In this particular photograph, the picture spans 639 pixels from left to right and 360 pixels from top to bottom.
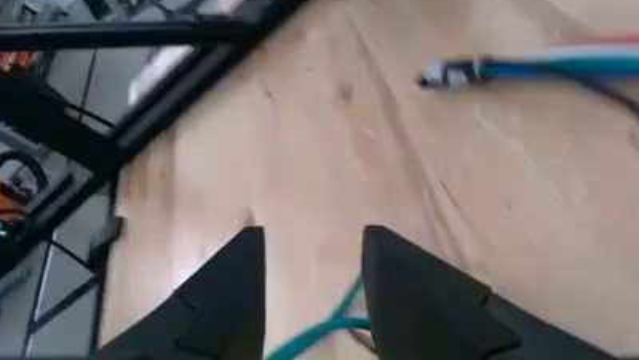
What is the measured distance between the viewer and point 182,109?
1.786 ft

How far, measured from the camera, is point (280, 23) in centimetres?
49.7

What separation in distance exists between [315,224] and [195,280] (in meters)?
0.26

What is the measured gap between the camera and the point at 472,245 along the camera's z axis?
259 mm

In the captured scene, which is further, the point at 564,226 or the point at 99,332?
the point at 99,332

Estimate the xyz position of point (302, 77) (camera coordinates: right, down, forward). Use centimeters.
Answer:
(-1.5, -8.5, 42.9)

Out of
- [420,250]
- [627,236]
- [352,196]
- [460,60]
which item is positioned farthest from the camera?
[352,196]

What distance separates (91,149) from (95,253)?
0.12 metres

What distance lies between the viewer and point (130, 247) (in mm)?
478

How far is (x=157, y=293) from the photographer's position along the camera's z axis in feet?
1.35

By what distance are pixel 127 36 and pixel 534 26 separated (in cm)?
35.7

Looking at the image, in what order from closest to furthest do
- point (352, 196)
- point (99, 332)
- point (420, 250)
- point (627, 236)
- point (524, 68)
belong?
point (420, 250) < point (627, 236) < point (524, 68) < point (352, 196) < point (99, 332)

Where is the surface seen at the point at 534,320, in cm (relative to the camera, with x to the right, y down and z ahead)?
(2.7, 1.8, 7.0)

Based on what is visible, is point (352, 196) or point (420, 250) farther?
point (352, 196)

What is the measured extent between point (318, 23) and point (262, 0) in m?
0.08

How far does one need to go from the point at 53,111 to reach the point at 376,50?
1.155 feet

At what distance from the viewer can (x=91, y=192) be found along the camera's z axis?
1.932ft

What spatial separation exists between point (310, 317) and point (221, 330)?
0.803 feet

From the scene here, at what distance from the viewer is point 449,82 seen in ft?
1.03

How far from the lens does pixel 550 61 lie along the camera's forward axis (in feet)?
0.89

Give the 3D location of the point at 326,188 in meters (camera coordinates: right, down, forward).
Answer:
(0.004, 0.005, 0.344)

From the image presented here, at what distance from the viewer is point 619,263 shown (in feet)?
0.71

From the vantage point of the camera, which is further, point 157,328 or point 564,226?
point 564,226
